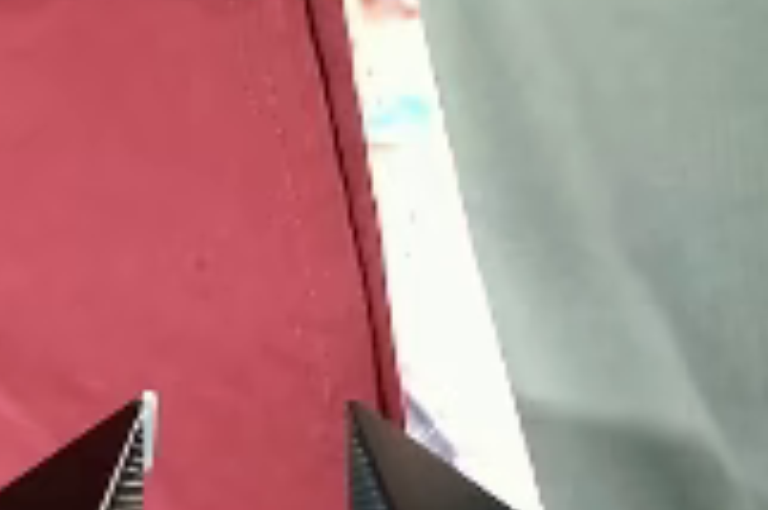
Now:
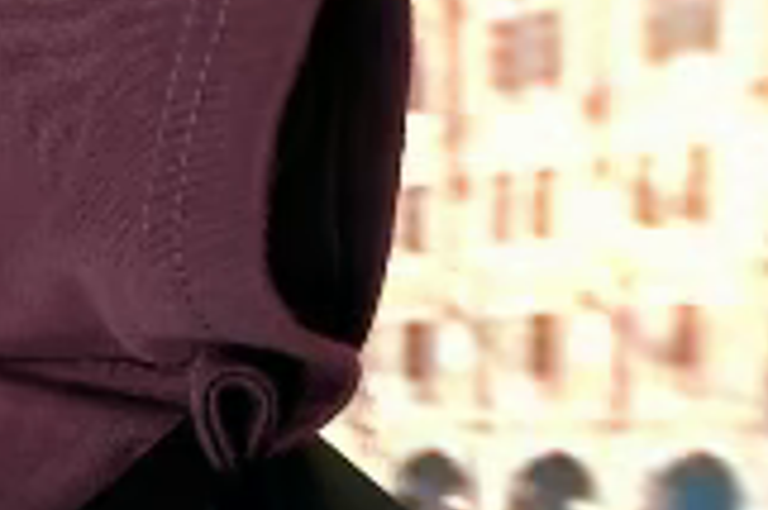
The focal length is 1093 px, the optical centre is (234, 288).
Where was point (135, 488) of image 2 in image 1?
on the gripper
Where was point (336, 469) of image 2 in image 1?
on the gripper
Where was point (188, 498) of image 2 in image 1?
on the gripper
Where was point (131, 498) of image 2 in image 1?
on the gripper
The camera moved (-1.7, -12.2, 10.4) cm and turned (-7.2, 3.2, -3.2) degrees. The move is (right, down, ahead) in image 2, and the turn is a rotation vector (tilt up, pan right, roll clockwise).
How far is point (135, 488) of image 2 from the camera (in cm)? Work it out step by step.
Match in image 1: it moves with the camera, so can't triangulate
Depth ≈ 12.9 cm
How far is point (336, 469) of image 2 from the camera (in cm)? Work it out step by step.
Match in image 1: it moves with the camera, so can't triangulate
Depth ≈ 13.7 cm
